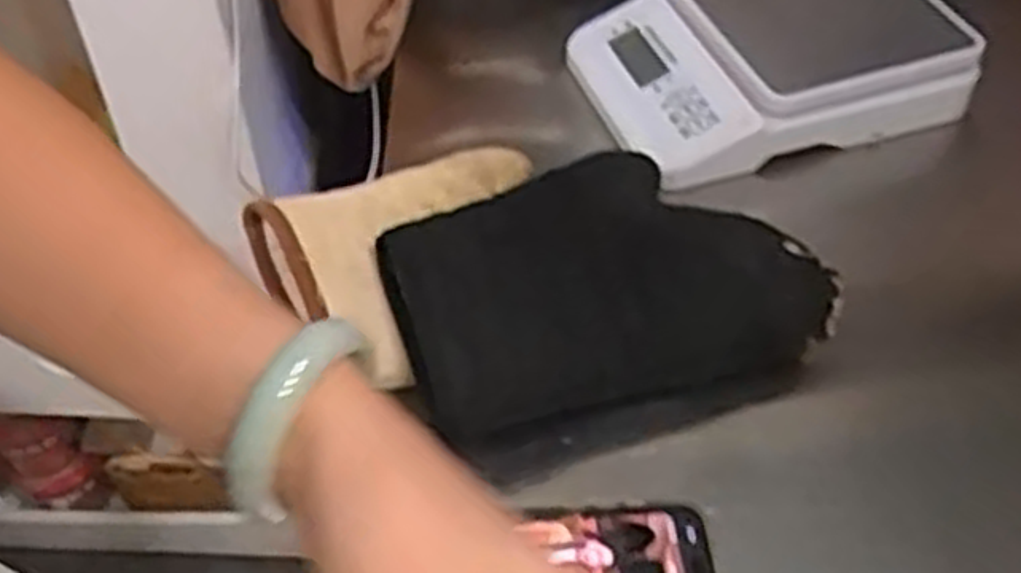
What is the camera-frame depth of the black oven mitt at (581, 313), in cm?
58.1
